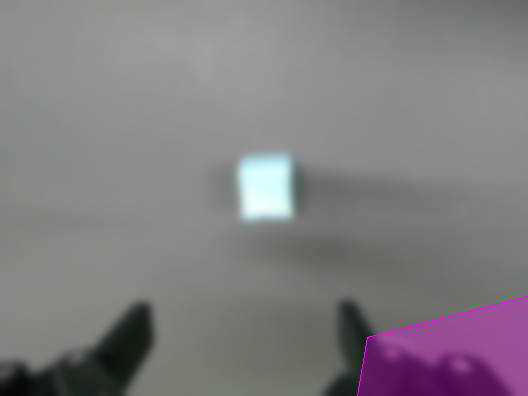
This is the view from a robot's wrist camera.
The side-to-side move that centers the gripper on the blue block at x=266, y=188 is 1 cm to the right.
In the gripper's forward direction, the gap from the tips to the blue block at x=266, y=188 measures 22 cm.
